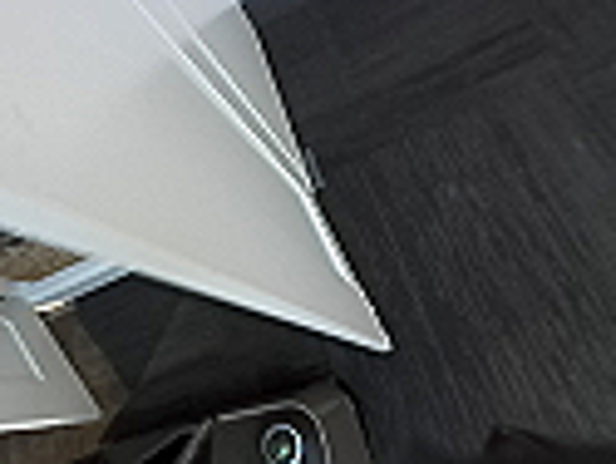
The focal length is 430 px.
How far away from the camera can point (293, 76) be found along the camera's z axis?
3.468 feet

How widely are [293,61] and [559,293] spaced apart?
0.77 m

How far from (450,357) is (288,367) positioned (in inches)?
12.43

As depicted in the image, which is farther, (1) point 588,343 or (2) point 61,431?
(2) point 61,431

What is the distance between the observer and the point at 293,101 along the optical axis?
1.03m

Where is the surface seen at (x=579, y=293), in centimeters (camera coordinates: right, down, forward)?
(44.5, 10.2, 74.2)

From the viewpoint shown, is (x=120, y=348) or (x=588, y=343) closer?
(x=588, y=343)

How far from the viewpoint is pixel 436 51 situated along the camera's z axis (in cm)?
95.7

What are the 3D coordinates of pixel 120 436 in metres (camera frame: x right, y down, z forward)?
(-0.429, 0.469, 0.948)

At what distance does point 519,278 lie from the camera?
0.78 meters

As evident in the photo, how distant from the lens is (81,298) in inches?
43.28

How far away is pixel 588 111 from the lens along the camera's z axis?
2.684ft

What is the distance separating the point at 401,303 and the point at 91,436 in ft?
2.58

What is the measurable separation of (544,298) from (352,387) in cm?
37.1

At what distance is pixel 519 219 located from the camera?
806mm

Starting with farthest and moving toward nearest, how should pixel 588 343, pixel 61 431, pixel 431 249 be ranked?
1. pixel 61 431
2. pixel 431 249
3. pixel 588 343

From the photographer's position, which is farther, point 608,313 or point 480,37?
point 480,37

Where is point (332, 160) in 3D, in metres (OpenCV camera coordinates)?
(0.053, -0.158, 0.962)

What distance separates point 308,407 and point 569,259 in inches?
20.09

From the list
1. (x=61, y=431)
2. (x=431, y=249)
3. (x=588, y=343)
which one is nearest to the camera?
(x=588, y=343)

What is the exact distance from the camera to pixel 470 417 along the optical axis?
2.496 feet

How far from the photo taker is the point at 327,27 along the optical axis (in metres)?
1.06

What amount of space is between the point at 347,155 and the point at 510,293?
1.381 feet
